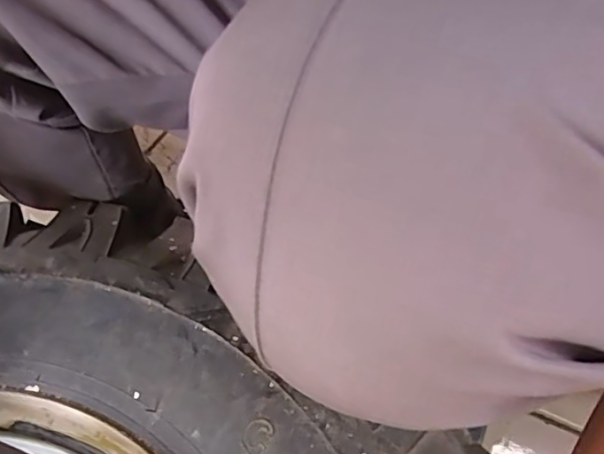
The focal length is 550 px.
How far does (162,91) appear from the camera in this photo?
337 millimetres

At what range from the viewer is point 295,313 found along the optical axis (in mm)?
124

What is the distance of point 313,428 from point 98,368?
15.3 centimetres

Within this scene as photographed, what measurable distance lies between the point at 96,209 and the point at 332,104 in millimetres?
393

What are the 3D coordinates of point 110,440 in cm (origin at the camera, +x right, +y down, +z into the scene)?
(-12.9, 14.3, 35.4)

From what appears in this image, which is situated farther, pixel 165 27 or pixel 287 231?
pixel 165 27

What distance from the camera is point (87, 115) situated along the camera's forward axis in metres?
0.330

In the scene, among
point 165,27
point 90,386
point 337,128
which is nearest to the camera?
point 337,128

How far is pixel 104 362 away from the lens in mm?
362

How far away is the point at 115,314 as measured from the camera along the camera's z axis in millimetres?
375

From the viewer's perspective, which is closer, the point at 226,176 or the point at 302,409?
the point at 226,176

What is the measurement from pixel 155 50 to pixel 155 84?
0.062 feet

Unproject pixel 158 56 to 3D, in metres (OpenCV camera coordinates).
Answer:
(-0.085, -0.100, 0.328)

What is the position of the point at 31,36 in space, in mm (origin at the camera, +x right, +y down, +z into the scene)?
(-142, -99, 287)

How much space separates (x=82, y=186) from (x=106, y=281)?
0.094m

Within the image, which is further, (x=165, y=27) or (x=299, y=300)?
(x=165, y=27)

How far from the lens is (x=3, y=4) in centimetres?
27.5

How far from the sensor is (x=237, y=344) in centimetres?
35.7

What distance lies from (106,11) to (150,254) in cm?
17.9

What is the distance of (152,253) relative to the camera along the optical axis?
1.377ft

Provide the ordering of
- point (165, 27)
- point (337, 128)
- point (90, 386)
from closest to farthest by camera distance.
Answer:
point (337, 128)
point (165, 27)
point (90, 386)

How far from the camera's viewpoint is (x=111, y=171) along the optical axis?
437 mm

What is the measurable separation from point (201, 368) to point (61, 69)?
0.196m
